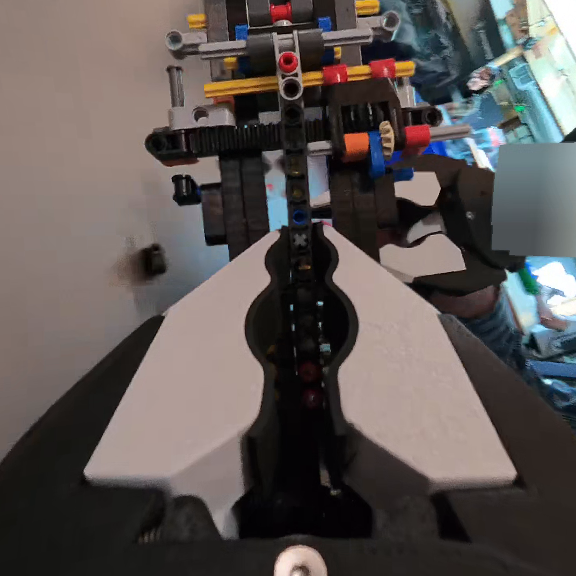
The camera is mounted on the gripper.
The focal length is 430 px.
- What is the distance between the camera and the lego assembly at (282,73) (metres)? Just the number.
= 0.139
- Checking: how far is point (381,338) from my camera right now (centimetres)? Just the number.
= 8.8
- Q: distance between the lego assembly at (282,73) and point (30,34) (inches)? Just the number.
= 6.2
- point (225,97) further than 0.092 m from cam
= Yes
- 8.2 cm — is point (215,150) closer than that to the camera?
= No
